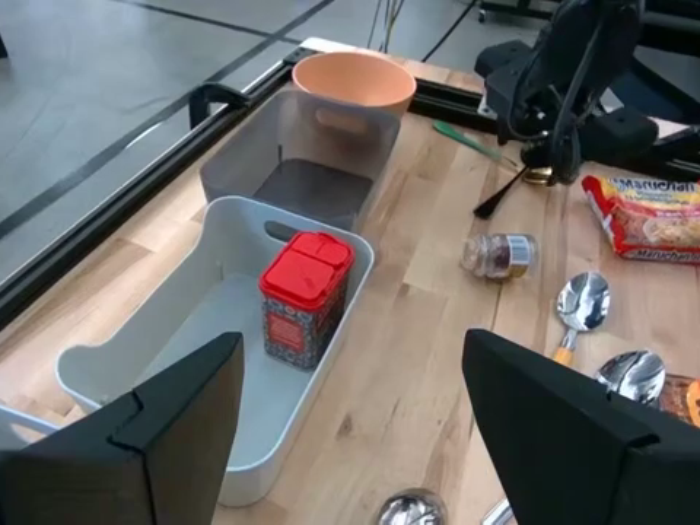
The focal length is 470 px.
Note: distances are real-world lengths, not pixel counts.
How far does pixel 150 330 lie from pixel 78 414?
0.075m

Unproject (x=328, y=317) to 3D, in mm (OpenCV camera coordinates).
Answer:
(-16, 39, 334)

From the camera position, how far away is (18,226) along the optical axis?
1.673 meters

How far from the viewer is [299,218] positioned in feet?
1.188

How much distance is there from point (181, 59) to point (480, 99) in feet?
8.724

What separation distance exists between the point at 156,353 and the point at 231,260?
4.02 inches

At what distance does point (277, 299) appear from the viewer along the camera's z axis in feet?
1.007

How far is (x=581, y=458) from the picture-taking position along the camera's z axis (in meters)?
0.070

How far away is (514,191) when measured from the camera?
0.571 metres

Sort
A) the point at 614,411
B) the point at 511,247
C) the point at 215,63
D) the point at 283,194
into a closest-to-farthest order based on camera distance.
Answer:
the point at 614,411 → the point at 511,247 → the point at 283,194 → the point at 215,63

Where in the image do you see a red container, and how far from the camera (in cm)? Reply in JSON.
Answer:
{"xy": [306, 293], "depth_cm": 30.5}

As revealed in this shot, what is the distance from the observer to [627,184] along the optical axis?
0.556 metres

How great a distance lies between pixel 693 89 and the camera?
153.6 cm

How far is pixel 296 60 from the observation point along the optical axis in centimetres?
72.6

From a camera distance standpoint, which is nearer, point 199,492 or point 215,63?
point 199,492

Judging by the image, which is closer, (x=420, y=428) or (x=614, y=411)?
(x=614, y=411)

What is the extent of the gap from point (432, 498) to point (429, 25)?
12.036 feet

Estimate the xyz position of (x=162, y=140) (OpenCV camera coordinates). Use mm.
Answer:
(-890, -577, 2174)
